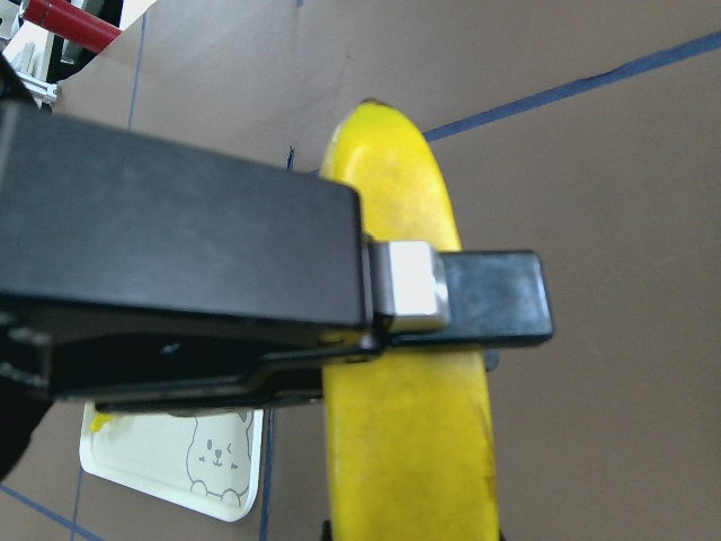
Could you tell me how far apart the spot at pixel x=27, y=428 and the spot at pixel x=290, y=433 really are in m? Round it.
approx. 0.36 m
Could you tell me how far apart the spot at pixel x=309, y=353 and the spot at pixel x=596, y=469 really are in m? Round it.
approx. 0.26 m
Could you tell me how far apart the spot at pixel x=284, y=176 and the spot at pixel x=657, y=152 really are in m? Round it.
approx. 0.29 m
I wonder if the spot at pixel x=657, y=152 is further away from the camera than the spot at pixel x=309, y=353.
yes
